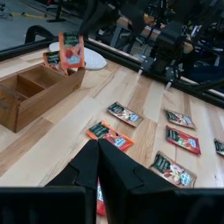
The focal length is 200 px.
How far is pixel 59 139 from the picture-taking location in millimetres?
322

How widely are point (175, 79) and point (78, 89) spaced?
403mm

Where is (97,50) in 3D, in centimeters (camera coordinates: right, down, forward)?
(-5.6, -23.3, 77.1)

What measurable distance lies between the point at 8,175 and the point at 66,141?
0.109 metres

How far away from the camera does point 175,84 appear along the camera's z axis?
74.6cm

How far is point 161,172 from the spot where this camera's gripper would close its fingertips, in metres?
0.264

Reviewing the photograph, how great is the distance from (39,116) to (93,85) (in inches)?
8.59

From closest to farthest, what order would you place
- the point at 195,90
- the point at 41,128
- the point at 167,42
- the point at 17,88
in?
1. the point at 41,128
2. the point at 17,88
3. the point at 167,42
4. the point at 195,90

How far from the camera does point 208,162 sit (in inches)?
17.02

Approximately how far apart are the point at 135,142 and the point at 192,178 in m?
0.109

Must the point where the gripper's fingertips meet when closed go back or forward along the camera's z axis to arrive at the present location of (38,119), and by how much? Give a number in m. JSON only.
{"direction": "forward", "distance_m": 0.233}

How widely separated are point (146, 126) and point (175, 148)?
7.3 centimetres

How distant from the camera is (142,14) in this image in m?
0.379

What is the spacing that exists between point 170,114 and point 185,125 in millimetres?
43

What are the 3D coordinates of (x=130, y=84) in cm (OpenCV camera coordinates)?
(5.5, -8.4, 63.2)

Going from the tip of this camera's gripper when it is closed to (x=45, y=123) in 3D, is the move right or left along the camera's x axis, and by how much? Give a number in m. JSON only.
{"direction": "left", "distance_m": 0.109}

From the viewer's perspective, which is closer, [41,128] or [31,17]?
[41,128]

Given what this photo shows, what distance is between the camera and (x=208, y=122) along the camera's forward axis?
0.599 m

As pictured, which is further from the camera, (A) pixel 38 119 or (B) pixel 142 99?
(B) pixel 142 99

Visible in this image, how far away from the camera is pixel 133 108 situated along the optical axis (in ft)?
1.660

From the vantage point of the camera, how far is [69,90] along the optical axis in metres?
0.438

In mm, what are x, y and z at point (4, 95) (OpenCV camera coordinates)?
(-155, -24, 272)

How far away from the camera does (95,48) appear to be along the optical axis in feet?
2.546

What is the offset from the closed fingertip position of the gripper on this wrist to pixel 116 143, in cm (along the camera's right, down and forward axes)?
(1.3, 3.7, 25.9)

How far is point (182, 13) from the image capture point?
64.5 centimetres

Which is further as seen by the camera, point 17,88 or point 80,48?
point 80,48

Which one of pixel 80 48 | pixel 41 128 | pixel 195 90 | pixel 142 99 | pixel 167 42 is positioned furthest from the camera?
pixel 195 90
